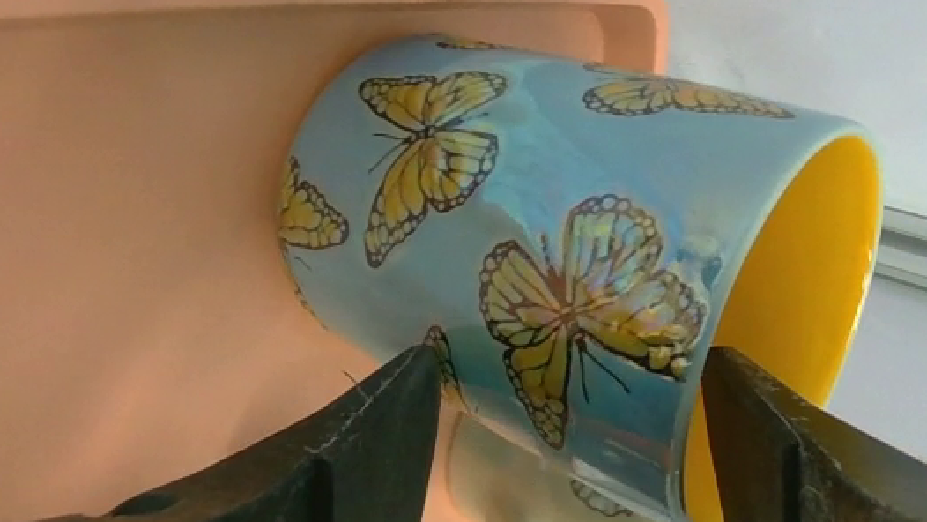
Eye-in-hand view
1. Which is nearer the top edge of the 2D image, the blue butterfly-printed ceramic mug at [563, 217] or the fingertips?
The blue butterfly-printed ceramic mug at [563, 217].
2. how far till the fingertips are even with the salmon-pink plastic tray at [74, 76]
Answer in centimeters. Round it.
3 cm.
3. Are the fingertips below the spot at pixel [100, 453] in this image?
Nope.
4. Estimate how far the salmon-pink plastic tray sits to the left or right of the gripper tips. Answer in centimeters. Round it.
9 cm to the left.
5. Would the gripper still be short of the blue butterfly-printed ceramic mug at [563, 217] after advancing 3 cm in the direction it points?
Nope.
